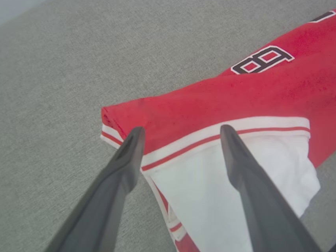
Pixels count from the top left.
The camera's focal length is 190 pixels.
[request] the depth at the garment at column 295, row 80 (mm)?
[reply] 187 mm
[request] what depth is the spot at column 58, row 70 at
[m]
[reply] 0.253 m
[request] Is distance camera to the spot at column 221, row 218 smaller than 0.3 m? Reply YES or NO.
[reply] YES
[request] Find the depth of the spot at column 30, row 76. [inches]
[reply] 10.1 in
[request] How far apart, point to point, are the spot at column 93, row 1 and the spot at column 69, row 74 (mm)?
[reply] 133 mm
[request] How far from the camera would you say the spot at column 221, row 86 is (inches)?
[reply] 7.5 in
